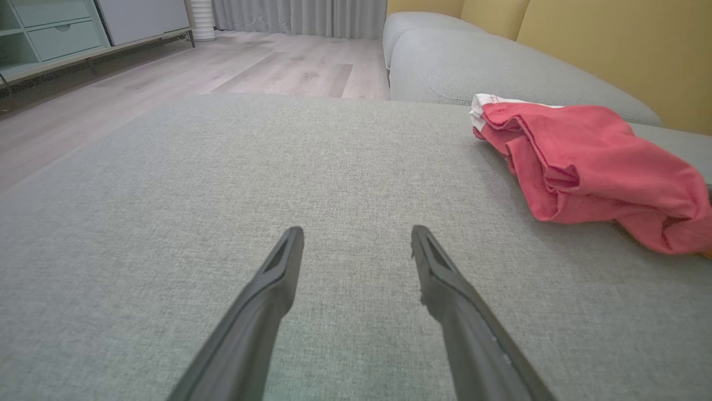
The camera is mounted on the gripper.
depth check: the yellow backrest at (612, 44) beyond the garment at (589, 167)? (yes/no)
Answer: Yes.
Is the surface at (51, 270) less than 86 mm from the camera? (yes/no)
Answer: No.
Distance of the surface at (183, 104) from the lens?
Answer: 36.1 cm.
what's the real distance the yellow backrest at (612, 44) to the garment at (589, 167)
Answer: 99.1 cm.
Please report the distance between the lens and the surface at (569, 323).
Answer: 13.9 cm.
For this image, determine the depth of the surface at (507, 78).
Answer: 60.0 cm.
